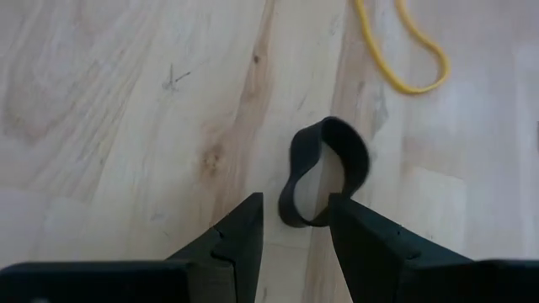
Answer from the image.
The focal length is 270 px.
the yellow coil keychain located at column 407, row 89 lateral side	right
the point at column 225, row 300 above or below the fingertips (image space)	below
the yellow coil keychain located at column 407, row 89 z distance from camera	16 centimeters
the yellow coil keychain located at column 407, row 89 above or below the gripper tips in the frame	above
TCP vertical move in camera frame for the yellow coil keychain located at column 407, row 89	up
